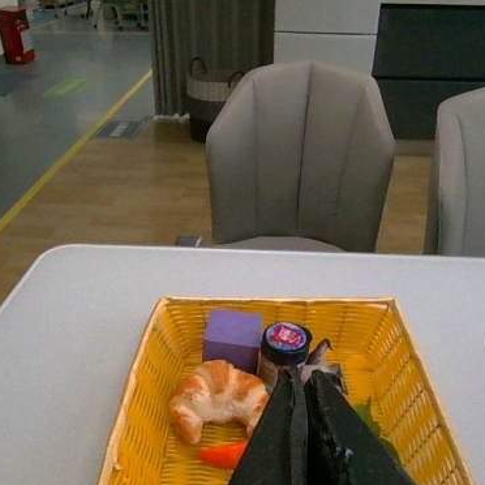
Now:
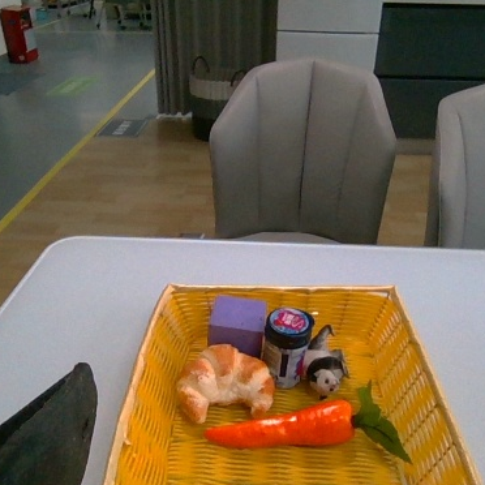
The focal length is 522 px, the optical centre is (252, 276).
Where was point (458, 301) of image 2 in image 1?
[459, 312]
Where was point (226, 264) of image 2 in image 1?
[222, 272]
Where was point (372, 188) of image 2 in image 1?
[370, 193]
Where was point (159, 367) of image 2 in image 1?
[152, 383]
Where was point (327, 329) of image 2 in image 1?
[325, 343]
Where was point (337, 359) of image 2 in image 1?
[335, 374]
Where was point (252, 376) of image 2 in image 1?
[247, 393]
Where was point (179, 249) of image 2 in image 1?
[174, 257]
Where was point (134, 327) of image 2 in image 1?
[128, 340]
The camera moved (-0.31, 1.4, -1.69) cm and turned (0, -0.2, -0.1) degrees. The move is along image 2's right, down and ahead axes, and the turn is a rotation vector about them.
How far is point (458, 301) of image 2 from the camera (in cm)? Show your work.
Match in image 1: (459, 312)
Lens distortion: small
With the camera's turn undone = (459, 312) rotated by (0, 0.2, 0.1) degrees = (461, 312)
Disparity in y = 312 − 301 = 11 px
Pixels from centre = 312 − 276 = 36 px
Depth = (focal length × move down − pixels from centre × move ahead) / disparity = (522 × 1.4 − 36 × (-1.69)) / 11 = (730.8 − (-60.84)) / 11 = 791.64 / 11 = 72.0 cm
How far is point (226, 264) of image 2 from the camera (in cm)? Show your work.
Match in image 1: (222, 272)
Lens distortion: small
With the camera's turn undone = (222, 272) rotated by (0, 0.2, 0.1) degrees = (224, 272)
Disparity in y = 272 − 264 = 8 px, too small to triangulate
Depth ≈ 80.1 cm
